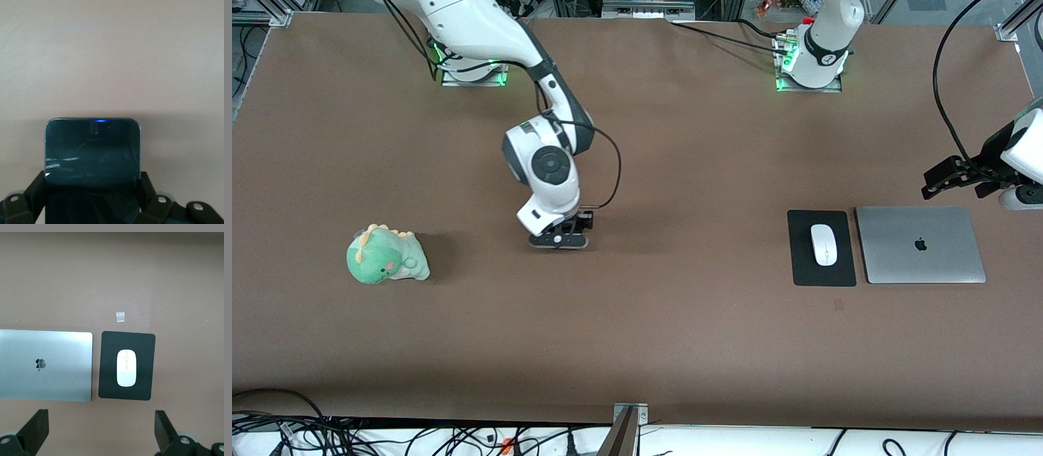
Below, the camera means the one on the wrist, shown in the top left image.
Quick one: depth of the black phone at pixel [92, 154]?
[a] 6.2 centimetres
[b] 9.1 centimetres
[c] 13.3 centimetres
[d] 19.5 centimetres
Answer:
c
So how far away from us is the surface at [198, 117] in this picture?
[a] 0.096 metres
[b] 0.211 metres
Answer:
b
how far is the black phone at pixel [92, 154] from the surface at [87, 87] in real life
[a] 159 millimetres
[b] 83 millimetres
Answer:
b
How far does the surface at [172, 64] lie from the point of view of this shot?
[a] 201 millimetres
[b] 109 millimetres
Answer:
a
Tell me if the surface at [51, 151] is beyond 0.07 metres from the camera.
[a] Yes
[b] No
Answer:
a
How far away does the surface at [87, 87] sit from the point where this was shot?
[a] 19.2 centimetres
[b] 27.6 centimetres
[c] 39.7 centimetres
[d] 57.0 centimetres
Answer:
a
